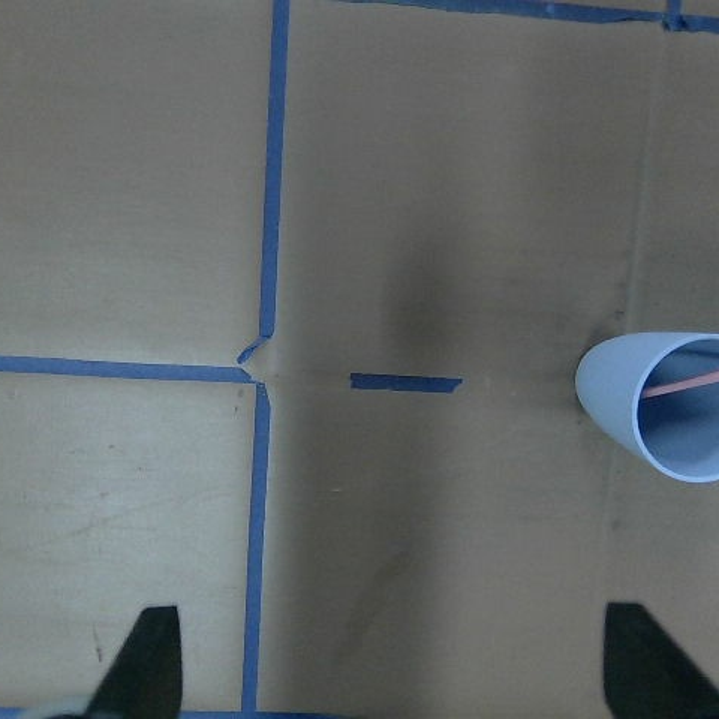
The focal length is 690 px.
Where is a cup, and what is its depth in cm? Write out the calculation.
Location: (703, 433)
Endpoints: (676, 333), (676, 478)
Span in the image = 478 - 333 = 145 px
Actual span ≈ 7.8 cm
Depth = focal length · actual span / span in the image = 690 · 7.8 / 145 = 37.1 cm
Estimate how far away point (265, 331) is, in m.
0.446
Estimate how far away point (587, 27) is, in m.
0.433
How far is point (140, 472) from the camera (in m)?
0.453
